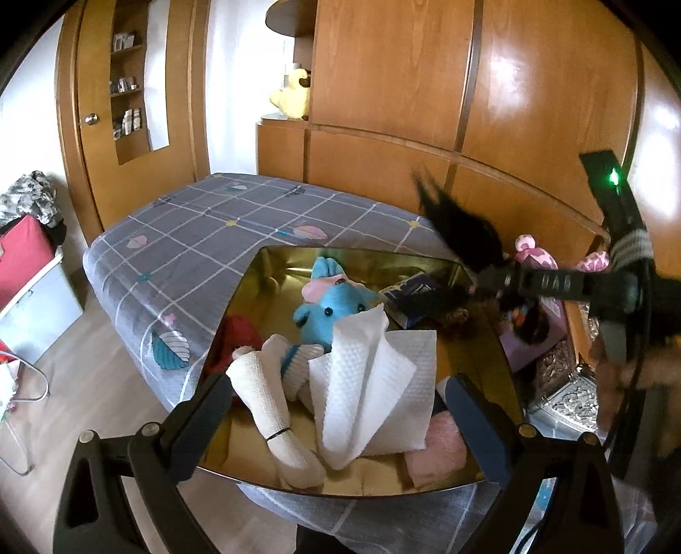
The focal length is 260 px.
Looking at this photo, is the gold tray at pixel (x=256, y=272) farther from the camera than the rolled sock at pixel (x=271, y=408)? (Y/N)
Y

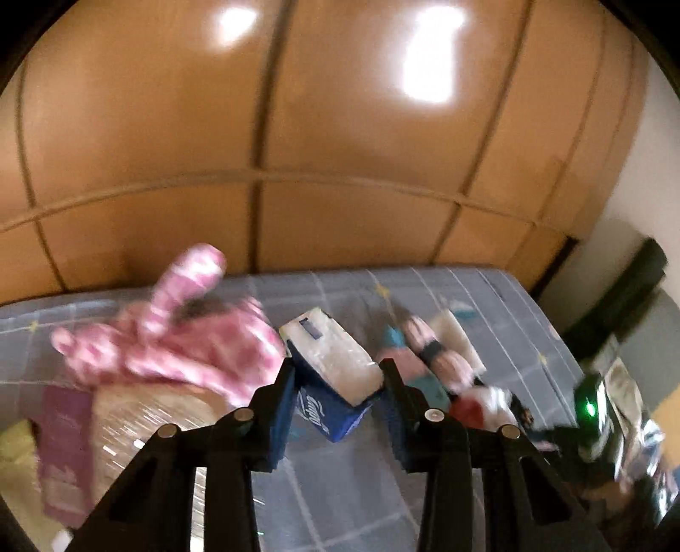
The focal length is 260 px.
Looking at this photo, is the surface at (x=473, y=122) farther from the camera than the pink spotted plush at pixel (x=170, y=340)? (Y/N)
Y

